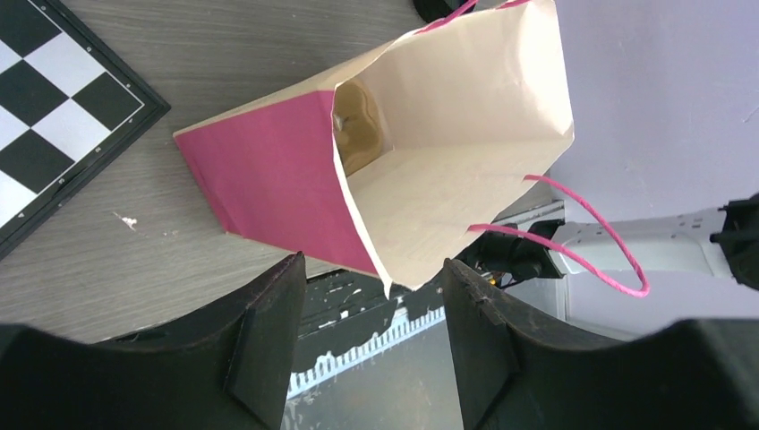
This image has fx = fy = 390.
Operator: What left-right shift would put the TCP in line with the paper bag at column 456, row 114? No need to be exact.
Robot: 8 centimeters to the right or so.
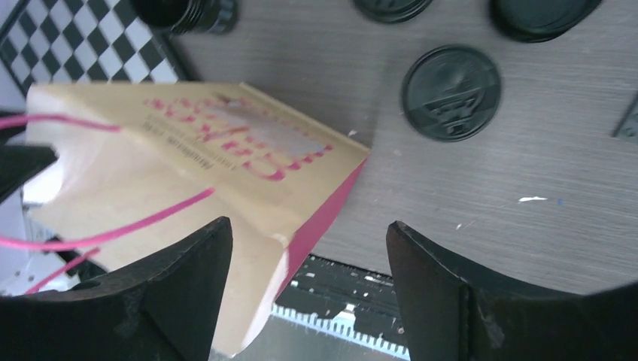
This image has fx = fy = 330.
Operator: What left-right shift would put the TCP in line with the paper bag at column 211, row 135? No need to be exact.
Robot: 8 centimeters to the left or so.
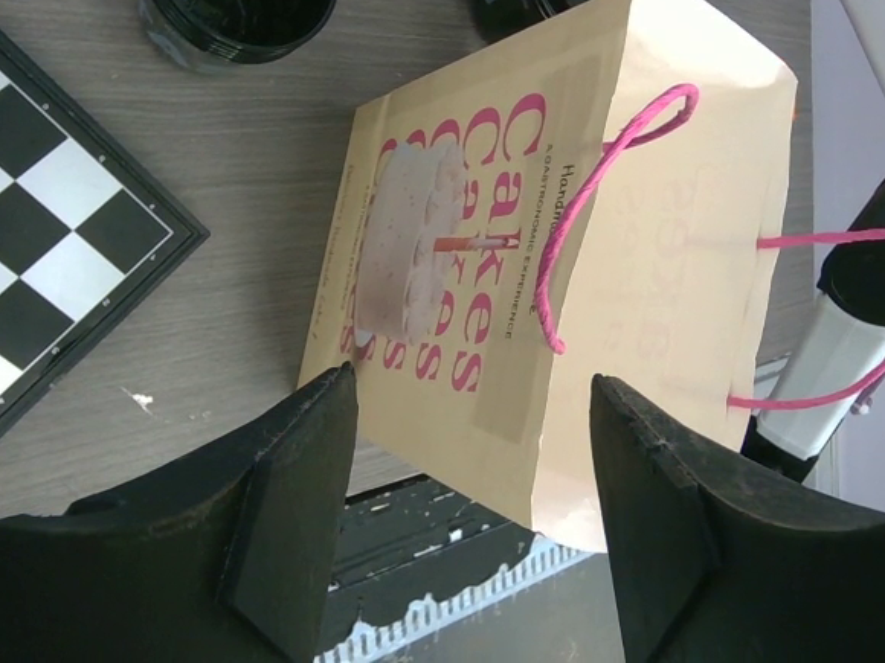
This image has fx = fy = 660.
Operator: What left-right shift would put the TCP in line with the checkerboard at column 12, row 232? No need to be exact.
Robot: 24 centimeters to the left or so.
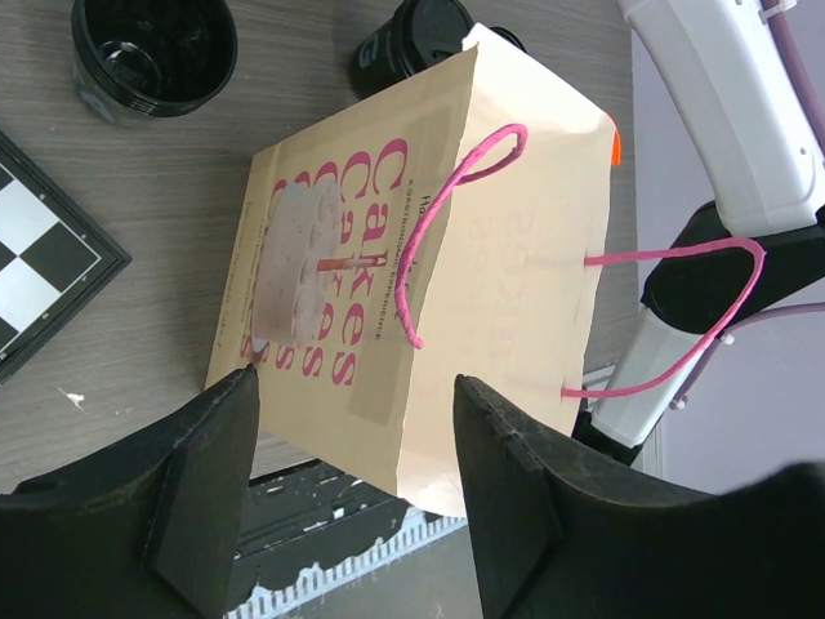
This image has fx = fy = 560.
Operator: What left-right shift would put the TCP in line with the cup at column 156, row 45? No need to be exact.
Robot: 14 centimeters to the left or so.
